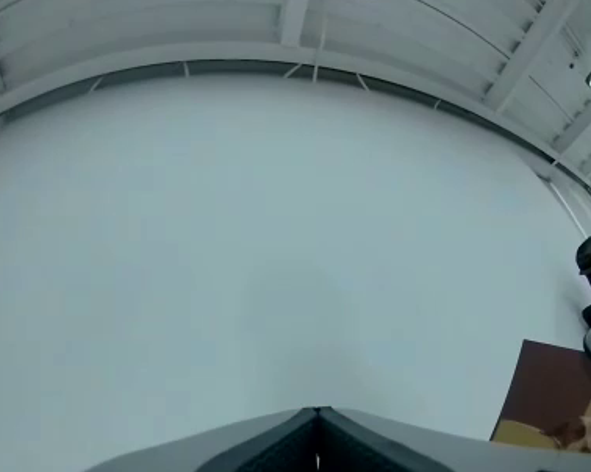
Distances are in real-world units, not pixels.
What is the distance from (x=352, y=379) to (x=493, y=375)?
421mm

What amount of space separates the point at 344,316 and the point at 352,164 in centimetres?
62.2

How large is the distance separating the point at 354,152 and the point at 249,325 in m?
0.817

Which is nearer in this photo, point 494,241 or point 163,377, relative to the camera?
point 163,377

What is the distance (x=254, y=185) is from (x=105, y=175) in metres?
0.507

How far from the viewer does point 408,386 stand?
39.9 centimetres

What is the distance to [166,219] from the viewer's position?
0.602 m

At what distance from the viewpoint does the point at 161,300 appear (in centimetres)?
45.7

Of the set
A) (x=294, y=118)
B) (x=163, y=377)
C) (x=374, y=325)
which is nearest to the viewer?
(x=163, y=377)

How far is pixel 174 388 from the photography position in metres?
0.349

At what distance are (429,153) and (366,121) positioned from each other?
14.62 inches

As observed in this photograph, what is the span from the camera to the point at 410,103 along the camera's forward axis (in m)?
1.670

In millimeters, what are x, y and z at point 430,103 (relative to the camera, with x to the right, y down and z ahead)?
(1073, -1143, 1731)

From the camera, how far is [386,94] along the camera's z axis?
1.667 m

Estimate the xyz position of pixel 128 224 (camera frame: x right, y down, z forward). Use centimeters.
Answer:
(-44.2, -4.8, 57.6)

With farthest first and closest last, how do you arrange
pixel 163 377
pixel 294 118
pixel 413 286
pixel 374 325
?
pixel 294 118, pixel 413 286, pixel 374 325, pixel 163 377

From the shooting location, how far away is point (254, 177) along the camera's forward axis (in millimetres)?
759

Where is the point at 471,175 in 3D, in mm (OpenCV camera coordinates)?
(940, -372, 1113)

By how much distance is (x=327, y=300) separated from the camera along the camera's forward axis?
51.2 centimetres

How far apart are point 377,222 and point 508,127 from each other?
251.6 centimetres

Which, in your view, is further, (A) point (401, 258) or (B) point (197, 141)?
(B) point (197, 141)

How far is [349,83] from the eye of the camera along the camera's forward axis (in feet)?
5.332

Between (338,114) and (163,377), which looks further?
(338,114)
